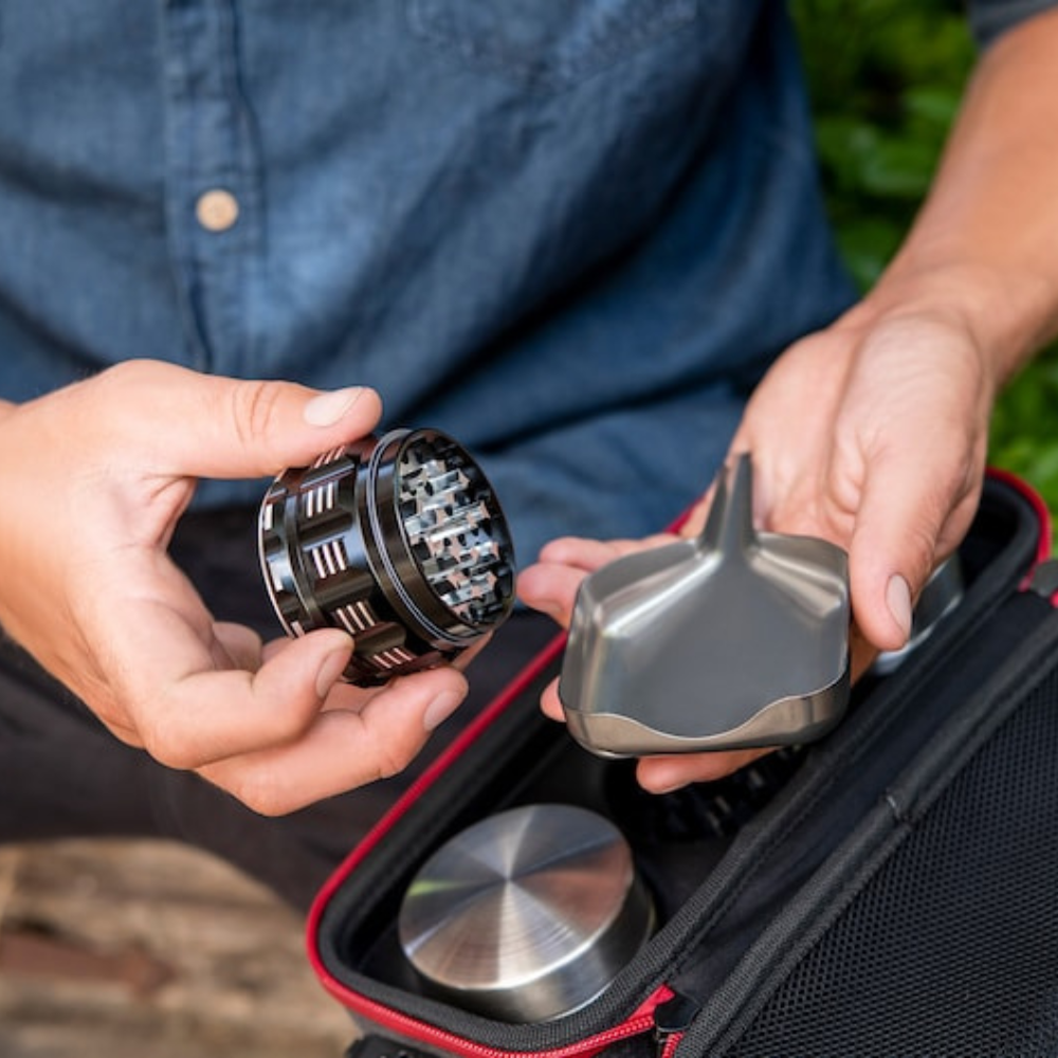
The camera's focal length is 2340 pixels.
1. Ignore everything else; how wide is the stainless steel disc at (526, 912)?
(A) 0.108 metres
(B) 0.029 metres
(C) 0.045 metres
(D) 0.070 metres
D
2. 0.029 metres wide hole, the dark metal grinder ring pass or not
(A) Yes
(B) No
B
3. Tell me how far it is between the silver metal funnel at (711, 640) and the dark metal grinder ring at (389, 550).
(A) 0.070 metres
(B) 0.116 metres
B
